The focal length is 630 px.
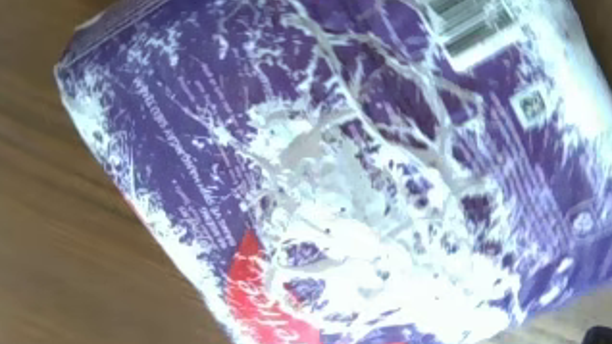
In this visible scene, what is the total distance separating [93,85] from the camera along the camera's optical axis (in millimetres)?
150

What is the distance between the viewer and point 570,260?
0.155 metres

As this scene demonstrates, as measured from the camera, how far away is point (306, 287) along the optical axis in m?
0.160

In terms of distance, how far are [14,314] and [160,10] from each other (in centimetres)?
17.7

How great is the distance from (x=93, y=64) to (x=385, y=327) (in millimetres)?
99

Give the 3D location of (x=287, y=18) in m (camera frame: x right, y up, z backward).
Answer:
(-0.004, 0.035, -0.138)

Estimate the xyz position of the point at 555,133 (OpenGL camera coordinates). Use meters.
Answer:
(0.056, 0.009, -0.145)

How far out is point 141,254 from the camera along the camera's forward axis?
0.241m

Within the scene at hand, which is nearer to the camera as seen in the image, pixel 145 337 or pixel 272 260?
pixel 272 260

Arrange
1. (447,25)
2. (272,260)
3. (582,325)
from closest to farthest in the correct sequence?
1. (447,25)
2. (272,260)
3. (582,325)

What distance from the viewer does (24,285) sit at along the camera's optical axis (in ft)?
0.830

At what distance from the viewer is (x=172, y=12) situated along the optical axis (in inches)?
5.59

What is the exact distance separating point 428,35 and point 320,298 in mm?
70

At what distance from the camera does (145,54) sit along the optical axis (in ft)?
0.476

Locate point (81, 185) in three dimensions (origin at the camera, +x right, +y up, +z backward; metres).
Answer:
(-0.085, -0.005, -0.231)

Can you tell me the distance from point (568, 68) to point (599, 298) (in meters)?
0.117

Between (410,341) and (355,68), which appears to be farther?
(410,341)

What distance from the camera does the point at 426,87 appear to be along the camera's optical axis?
5.52 inches

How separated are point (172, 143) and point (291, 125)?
0.030 meters

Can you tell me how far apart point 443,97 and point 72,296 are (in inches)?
7.15

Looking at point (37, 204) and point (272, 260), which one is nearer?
point (272, 260)

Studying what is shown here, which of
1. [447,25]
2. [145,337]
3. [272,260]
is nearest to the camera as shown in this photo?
[447,25]

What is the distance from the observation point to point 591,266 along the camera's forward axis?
0.156 meters
